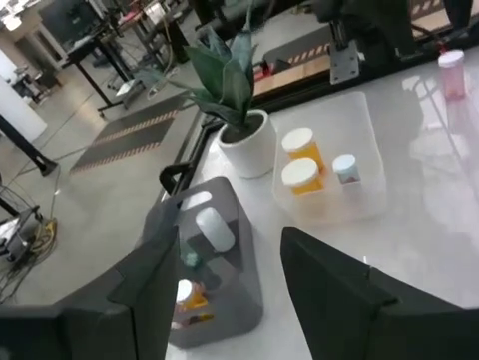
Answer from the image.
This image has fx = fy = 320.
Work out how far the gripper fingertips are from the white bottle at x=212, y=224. 32.7 cm away.
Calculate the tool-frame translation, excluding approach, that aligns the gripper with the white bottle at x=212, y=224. Go 0.2 cm to the right and 14.5 cm down.
